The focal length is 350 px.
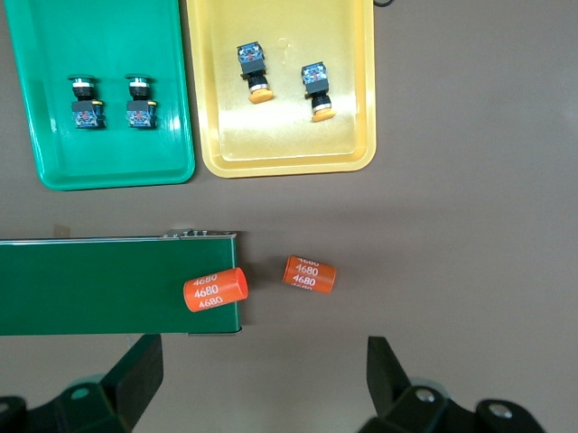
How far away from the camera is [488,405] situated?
0.326 feet

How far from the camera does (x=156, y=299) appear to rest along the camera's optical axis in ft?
1.747

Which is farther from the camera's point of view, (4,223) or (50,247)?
(4,223)

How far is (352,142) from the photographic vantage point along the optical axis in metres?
0.549

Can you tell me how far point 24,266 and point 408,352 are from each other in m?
0.636

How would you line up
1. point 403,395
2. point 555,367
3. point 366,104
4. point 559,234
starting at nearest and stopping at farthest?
1. point 403,395
2. point 366,104
3. point 559,234
4. point 555,367

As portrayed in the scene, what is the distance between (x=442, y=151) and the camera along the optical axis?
1.792 feet

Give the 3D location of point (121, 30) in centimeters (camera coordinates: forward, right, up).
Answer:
(53.0, -26.0, 28.8)

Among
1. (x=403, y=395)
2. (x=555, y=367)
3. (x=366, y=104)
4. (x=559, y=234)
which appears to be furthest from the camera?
(x=555, y=367)

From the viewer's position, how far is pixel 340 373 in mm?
619

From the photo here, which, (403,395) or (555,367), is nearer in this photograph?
(403,395)

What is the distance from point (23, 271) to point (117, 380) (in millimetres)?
542

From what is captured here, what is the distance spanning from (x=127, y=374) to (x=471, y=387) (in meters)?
0.673

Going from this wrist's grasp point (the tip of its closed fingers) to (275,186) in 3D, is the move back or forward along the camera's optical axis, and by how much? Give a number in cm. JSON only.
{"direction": "forward", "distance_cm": 40.1}

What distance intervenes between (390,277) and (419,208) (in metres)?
0.124

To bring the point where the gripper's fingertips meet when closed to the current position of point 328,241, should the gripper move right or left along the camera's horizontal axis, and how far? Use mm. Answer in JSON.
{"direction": "right", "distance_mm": 72}

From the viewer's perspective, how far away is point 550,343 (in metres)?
0.599

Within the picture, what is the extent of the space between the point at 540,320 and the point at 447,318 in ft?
0.521

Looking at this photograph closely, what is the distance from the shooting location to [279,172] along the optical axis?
54.0cm

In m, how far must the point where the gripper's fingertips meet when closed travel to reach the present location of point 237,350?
0.493

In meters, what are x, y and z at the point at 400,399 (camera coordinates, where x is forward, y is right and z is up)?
(0.106, 0.033, -0.055)

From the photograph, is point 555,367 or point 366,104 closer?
point 366,104

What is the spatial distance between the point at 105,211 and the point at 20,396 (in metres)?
0.398

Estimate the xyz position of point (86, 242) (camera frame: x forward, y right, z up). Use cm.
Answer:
(51.9, -30.6, -3.6)

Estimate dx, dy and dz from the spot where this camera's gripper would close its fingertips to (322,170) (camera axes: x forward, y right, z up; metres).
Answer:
(0.374, 0.059, 0.132)

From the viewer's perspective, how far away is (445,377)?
61.5cm

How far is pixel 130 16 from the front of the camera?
0.526 metres
